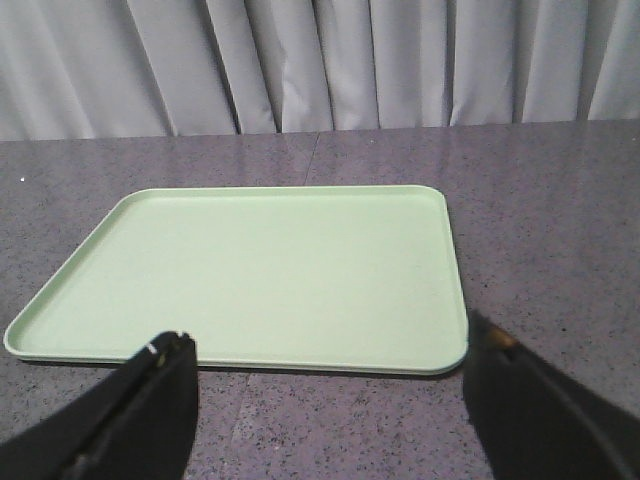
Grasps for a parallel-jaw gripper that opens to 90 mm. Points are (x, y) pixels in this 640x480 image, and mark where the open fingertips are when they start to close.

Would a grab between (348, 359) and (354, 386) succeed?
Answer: Yes

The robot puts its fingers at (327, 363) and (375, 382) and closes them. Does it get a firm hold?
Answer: No

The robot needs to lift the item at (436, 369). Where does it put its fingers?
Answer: [[323, 400], [334, 345]]

